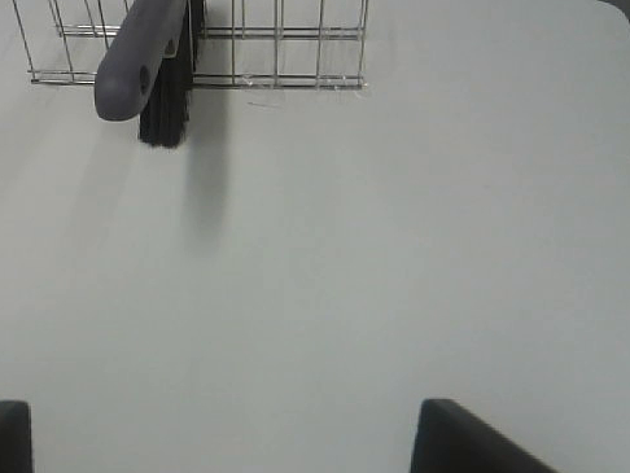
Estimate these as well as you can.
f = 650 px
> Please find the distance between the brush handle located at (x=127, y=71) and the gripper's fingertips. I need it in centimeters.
roughly 25.1 cm
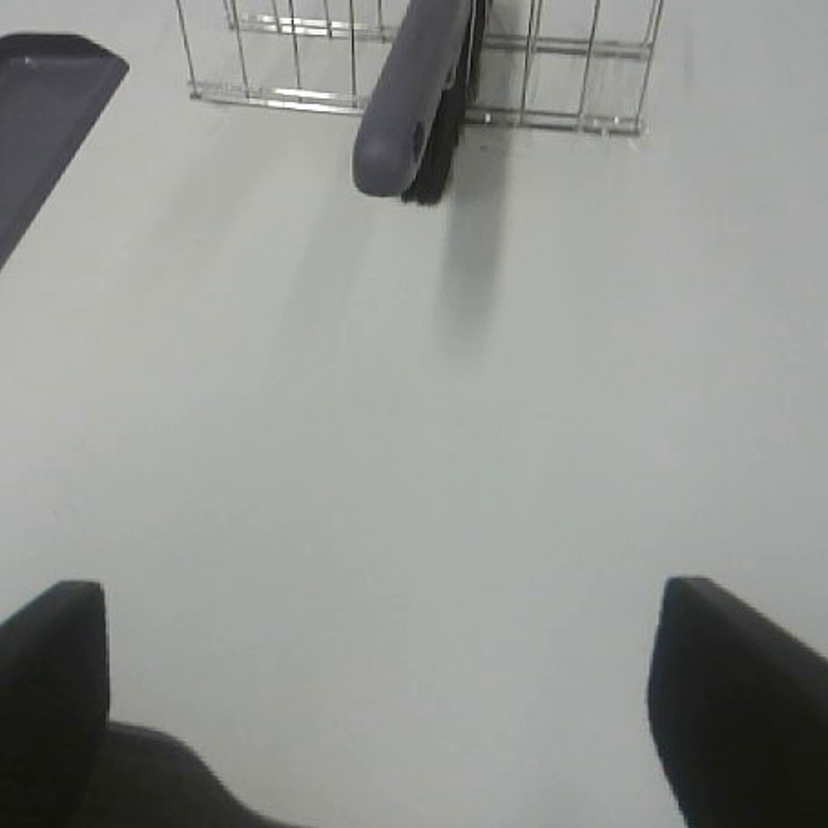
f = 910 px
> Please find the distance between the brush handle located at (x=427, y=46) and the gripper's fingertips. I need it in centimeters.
roughly 35.6 cm
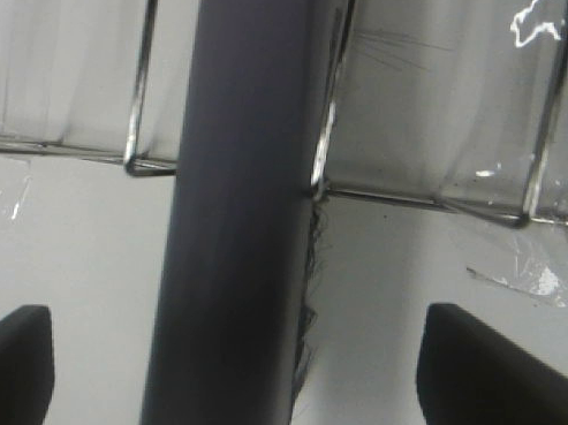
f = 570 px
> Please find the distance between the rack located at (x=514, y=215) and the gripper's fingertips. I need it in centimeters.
roughly 12.1 cm
